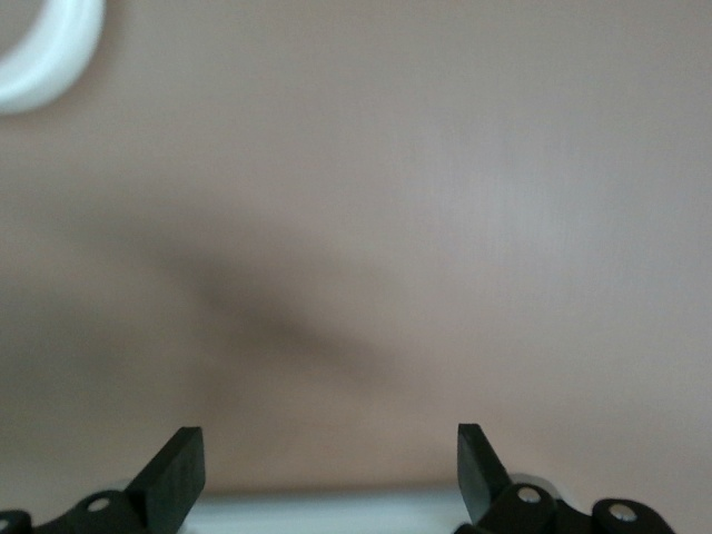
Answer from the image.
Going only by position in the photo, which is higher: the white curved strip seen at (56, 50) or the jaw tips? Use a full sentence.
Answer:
The white curved strip seen at (56, 50) is higher in the photo.
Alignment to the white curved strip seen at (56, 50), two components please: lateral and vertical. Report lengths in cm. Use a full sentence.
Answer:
In the wrist camera view, aligning the jaws with the white curved strip seen at (56, 50) takes a move of 17.0 centimeters left and 18.5 centimeters up.
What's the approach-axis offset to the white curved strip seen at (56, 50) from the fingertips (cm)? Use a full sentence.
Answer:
In the pointing direction, the distance still to close between the jaws and the white curved strip seen at (56, 50) is 10.7 centimeters.
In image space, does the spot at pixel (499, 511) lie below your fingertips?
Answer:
Yes.
